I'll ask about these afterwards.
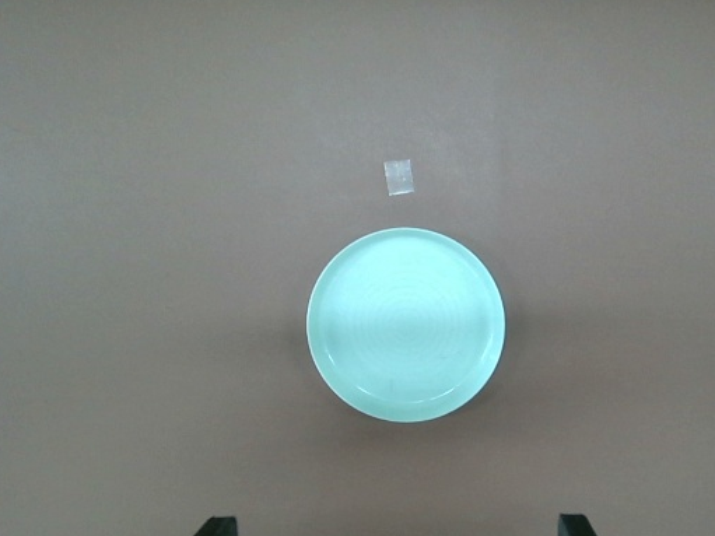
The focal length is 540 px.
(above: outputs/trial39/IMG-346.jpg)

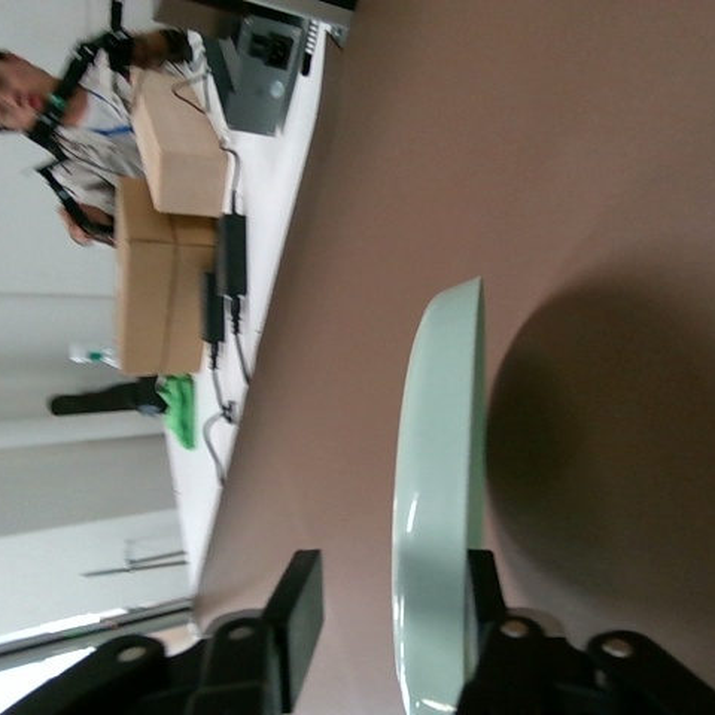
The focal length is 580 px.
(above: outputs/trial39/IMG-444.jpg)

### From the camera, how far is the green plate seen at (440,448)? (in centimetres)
17 cm

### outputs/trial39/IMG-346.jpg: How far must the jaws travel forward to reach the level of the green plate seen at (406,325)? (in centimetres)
36 cm

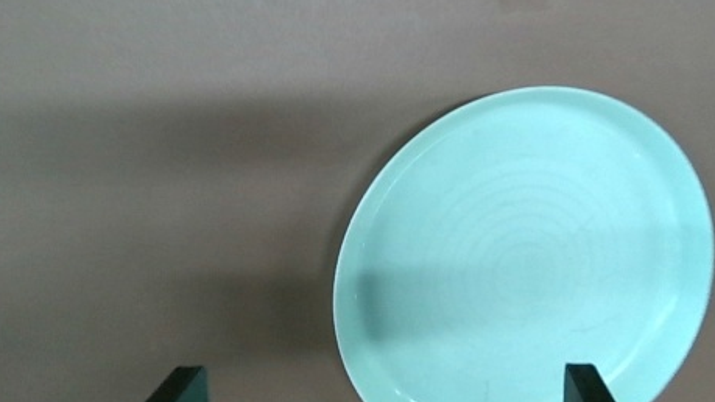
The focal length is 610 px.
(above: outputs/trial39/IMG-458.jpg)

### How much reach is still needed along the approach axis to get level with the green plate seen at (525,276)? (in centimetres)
12 cm

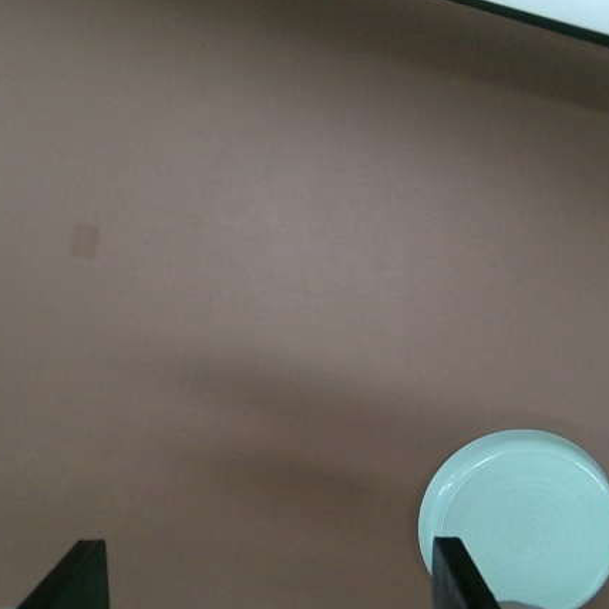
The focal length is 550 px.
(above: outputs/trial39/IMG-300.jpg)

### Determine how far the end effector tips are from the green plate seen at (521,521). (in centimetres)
38 cm

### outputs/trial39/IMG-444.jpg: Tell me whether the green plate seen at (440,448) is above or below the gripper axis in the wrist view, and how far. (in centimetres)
4 cm up

